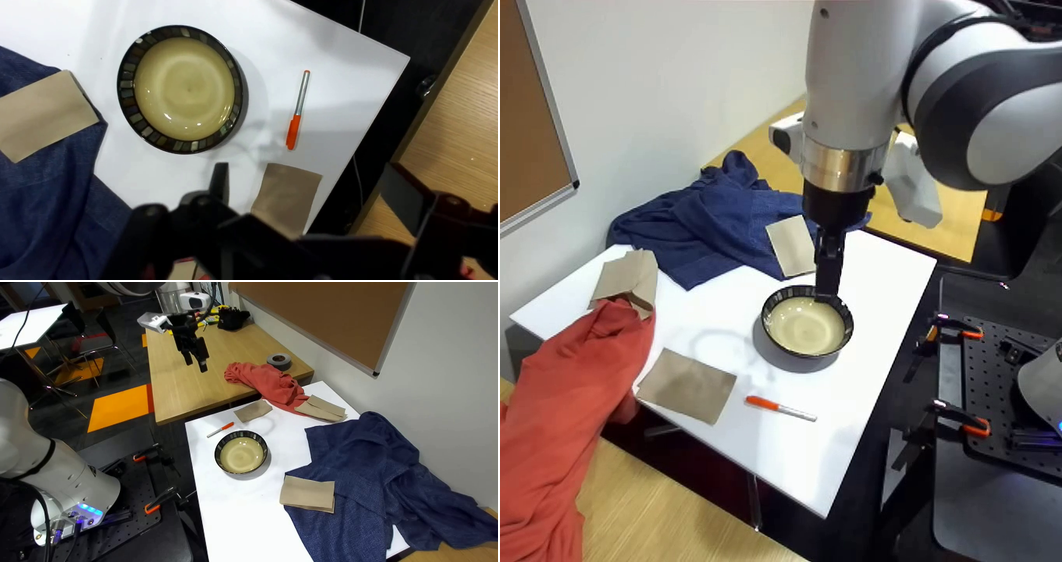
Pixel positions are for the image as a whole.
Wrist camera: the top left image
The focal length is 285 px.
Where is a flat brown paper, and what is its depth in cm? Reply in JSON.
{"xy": [289, 190], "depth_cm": 54.6}
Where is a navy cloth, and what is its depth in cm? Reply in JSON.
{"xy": [42, 206], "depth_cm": 49.8}
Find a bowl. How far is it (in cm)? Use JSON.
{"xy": [185, 89], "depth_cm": 48.6}
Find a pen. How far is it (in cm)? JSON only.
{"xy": [298, 111], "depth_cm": 49.5}
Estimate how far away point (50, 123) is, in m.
0.479
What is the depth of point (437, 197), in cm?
11.9
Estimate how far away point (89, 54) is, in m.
0.488
